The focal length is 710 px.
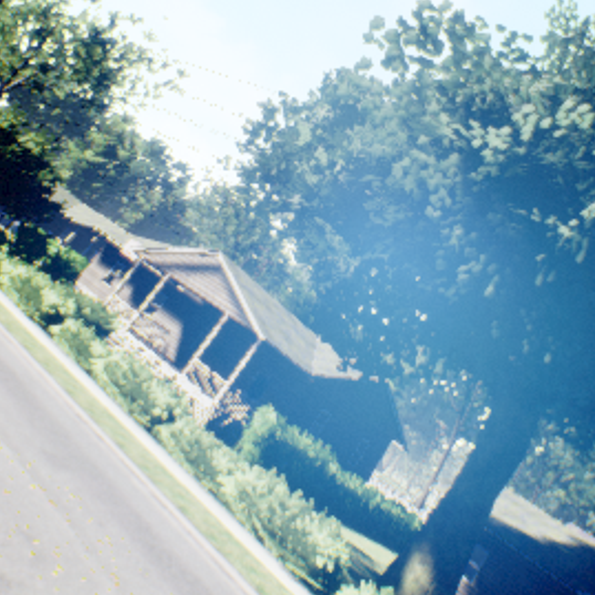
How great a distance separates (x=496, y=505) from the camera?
122 feet

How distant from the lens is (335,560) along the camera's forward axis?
1795 cm

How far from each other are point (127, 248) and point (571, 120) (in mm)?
33704

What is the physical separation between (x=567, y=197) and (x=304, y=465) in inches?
766

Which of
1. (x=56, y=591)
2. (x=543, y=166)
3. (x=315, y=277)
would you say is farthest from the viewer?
(x=315, y=277)

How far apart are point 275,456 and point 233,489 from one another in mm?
11000

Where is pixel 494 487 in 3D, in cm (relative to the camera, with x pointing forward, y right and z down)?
(2178, 590, 542)

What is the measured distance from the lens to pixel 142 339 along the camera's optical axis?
39.8 metres

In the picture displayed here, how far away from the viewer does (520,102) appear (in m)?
16.7

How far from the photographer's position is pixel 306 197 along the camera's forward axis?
923 inches

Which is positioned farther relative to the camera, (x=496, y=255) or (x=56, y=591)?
(x=496, y=255)

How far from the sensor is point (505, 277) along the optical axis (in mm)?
15973

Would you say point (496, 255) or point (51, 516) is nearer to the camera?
point (51, 516)

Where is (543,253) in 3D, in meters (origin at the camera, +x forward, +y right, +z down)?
(16.35, 5.83, -1.09)

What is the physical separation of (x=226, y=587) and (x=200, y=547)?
1413 mm

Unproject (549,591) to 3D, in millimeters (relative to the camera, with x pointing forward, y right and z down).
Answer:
(32260, 10973, 12269)

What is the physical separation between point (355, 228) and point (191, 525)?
11.0 metres

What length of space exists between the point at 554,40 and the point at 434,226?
28.3 feet

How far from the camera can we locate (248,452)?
31.1 meters

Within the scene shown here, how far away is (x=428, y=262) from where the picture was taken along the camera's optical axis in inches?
766

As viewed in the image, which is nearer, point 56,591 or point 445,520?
point 56,591

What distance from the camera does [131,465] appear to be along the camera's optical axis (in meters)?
17.4

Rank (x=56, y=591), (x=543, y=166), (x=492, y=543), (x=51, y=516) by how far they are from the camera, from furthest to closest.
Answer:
(x=492, y=543) > (x=543, y=166) > (x=51, y=516) > (x=56, y=591)
